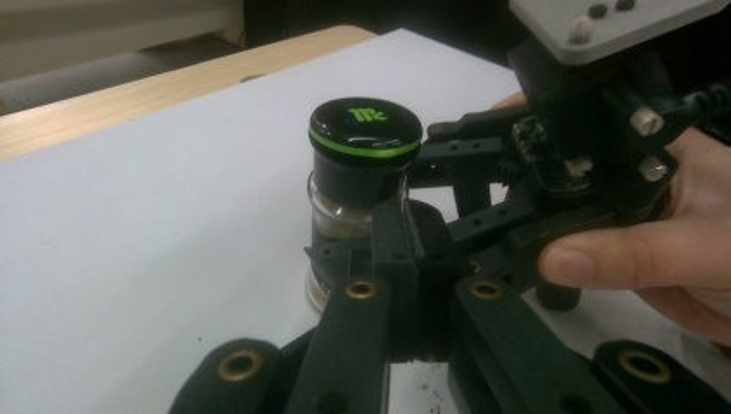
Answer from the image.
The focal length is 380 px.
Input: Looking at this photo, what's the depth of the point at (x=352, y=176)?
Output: That's 13.0 centimetres.
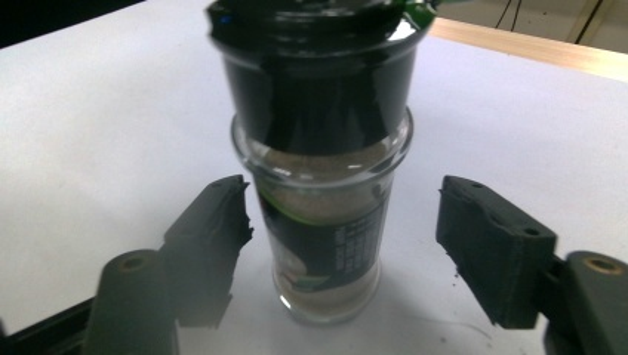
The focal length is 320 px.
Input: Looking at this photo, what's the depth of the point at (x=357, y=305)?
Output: That's 11.6 centimetres.
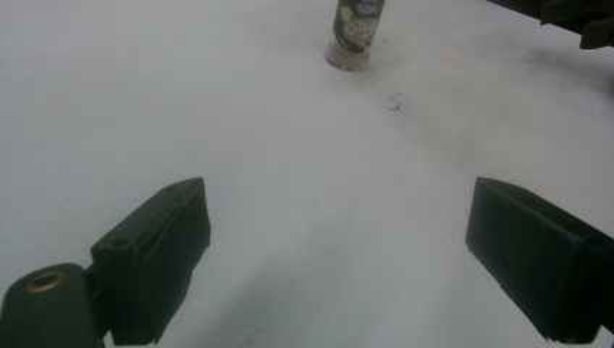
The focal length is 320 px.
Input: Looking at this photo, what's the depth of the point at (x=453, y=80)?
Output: That's 30.5 centimetres.
